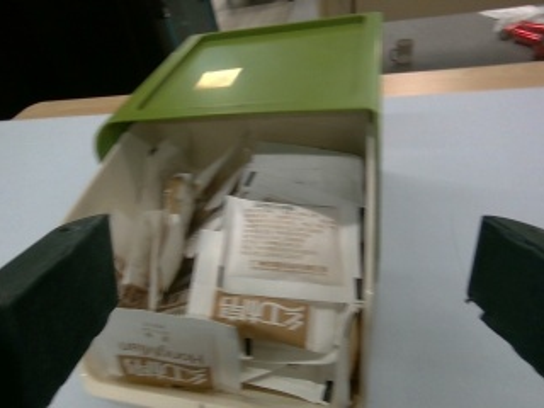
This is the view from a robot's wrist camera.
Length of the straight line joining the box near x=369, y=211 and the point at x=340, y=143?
7.0 cm
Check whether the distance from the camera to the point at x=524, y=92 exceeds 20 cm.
Yes
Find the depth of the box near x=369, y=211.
15.8 cm
